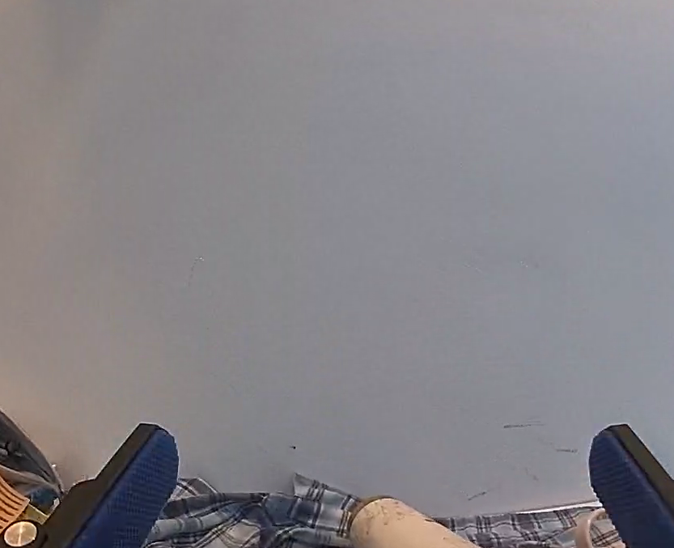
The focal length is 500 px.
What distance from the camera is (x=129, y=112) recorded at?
55.5 centimetres

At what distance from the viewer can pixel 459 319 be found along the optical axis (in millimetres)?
540

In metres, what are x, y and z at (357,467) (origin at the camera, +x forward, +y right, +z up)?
(0.539, 0.020, -0.221)

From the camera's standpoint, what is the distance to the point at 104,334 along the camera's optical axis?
0.550 m

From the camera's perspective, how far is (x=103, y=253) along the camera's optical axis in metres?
0.552

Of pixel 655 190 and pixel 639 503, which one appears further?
pixel 655 190

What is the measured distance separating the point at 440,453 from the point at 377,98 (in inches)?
16.33

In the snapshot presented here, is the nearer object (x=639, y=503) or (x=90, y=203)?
(x=639, y=503)

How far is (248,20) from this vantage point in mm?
553

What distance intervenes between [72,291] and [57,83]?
279 millimetres

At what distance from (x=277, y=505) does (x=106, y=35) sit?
0.616 metres

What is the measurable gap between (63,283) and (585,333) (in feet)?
2.089

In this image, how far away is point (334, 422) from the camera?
0.541 m

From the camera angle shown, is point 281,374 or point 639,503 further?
point 281,374

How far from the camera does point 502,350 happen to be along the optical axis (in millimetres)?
538

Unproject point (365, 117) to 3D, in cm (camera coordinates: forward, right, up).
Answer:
(54.7, 3.0, 17.8)

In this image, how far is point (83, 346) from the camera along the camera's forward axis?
21.67 inches

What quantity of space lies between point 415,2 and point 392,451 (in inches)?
21.26

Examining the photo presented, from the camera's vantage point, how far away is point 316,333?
54.4 centimetres

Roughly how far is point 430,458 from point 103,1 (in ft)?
2.393

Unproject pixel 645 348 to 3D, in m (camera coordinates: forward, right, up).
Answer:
(0.532, 0.383, -0.093)
